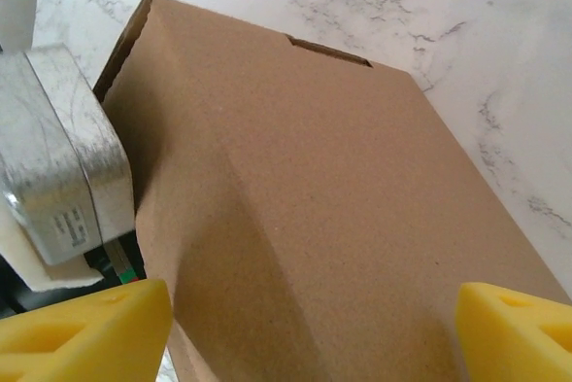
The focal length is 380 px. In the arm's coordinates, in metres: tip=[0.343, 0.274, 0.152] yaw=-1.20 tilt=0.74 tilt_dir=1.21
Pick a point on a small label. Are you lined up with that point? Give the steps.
Small label: at (71, 228)
Spot straight below the gripper: (313, 299)
Gap right in the image ≈ -0.048 m
Gap up in the image ≈ 0.017 m
Image right, in the arm's axes = (cos(yaw), sin(yaw)) = (cos(-1.20), sin(-1.20)) = (0.362, -0.932)
Image up, in the arm's axes = (-sin(yaw), cos(yaw)) = (0.932, 0.362)
Move = gap right * image right + gap up * image up = -0.048 * (0.362, -0.932) + 0.017 * (0.932, 0.362) = (-0.002, 0.051) m
Target = tip + move = (0.343, 0.274) + (-0.002, 0.051) = (0.341, 0.325) m
Length of the move = sqrt((-0.002)^2 + 0.051^2) = 0.051 m
Lined up (within 0.02 m)? 0.051 >= 0.02, so no
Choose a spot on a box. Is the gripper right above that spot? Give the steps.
Box: at (321, 207)
Spot straight below the gripper: (313, 299)
Gap right in the image ≈ 0.001 m
Gap up in the image ≈ 0.022 m
Image right, in the arm's axes = (cos(yaw), sin(yaw)) = (cos(-1.20), sin(-1.20)) = (0.362, -0.932)
Image up, in the arm's axes = (-sin(yaw), cos(yaw)) = (0.932, 0.362)
Move = gap right * image right + gap up * image up = 0.001 * (0.362, -0.932) + 0.022 * (0.932, 0.362) = (0.021, 0.007) m
Target = tip + move = (0.343, 0.274) + (0.021, 0.007) = (0.364, 0.281) m
Length of the move = sqrt(0.021^2 + 0.007^2) = 0.022 m
Lined up (within 0.02 m)? 0.022 >= 0.02, so no
